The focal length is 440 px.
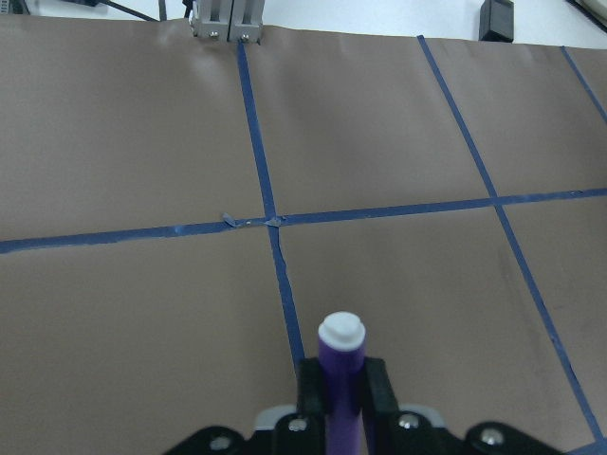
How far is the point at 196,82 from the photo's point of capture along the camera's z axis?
1.399ft

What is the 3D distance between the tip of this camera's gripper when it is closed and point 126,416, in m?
0.20

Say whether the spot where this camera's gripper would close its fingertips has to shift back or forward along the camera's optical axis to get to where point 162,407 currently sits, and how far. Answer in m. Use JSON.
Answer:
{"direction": "forward", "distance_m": 0.137}

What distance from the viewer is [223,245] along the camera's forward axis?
36.0 centimetres

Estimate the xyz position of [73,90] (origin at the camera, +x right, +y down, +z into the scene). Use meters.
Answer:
(-0.205, -0.123, 0.387)

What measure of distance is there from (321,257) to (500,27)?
0.53 metres

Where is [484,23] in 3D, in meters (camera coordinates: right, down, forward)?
(0.276, -0.319, 0.680)

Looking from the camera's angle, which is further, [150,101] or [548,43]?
[548,43]

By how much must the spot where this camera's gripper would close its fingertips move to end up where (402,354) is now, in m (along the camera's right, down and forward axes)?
(0.066, 0.045, 0.199)

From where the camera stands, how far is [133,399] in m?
0.29

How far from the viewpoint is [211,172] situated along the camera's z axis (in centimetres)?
38.7

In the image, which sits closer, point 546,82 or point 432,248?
point 432,248

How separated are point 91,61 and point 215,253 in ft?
0.73

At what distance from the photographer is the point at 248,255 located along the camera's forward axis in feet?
1.19

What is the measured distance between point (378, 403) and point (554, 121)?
54.3cm

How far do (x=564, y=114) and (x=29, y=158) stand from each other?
0.59m

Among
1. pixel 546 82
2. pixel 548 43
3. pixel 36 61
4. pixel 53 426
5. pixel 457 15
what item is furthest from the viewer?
pixel 548 43

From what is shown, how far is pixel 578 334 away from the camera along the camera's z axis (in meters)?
0.41

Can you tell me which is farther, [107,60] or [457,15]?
[457,15]

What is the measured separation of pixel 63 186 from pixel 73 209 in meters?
0.02

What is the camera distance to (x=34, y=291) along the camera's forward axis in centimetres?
30.8

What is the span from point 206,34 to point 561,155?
424 millimetres

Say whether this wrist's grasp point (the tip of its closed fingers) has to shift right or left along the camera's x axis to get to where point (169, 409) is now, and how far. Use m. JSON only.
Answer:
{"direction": "left", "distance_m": 0.105}

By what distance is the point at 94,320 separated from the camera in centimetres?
31.0

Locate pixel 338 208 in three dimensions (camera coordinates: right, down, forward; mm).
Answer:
(30, -20, 406)

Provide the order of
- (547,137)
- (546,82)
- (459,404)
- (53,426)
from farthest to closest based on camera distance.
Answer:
(546,82)
(547,137)
(459,404)
(53,426)

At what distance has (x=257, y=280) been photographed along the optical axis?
35.5 centimetres
